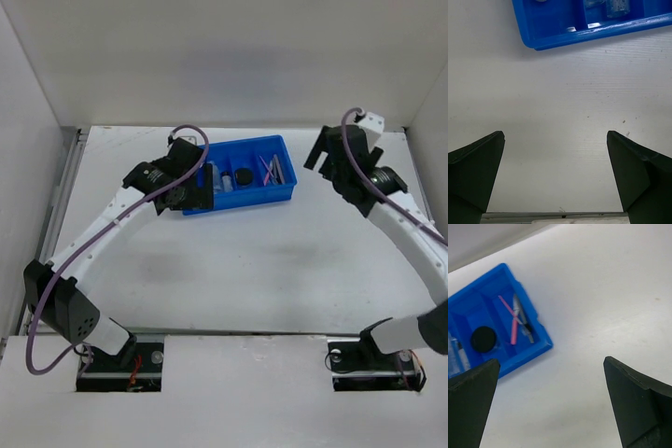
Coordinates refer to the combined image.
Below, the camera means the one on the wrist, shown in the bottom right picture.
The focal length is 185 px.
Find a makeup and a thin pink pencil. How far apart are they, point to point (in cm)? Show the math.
Makeup: pixel (483, 339), depth ≈ 41.7 cm
Thin pink pencil: pixel (507, 306), depth ≈ 44.4 cm
Gap in the image plane ≈ 9.2 cm
Depth gap = 44.4 − 41.7 = 2.7 cm
Total distance = √(gap in the image plane² + depth gap²) = √(9.2² + 2.7²) = 9.6 cm
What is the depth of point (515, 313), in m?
0.43
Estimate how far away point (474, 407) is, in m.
0.11
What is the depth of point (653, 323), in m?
0.38
